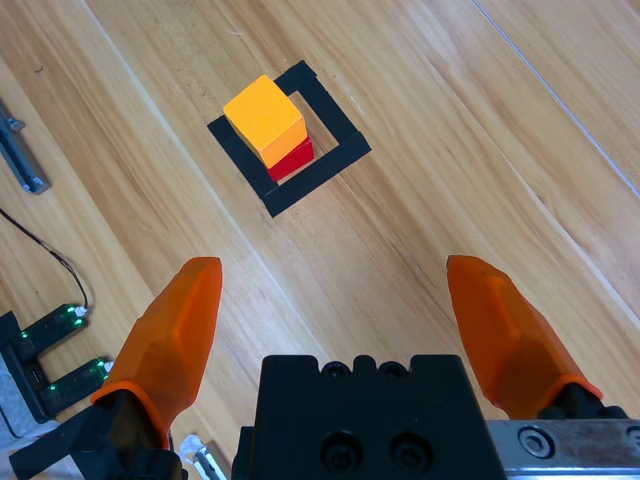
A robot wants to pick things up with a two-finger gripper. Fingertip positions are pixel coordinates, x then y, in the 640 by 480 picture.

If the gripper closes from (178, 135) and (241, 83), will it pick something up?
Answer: No

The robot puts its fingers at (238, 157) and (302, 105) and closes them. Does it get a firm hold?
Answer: Yes

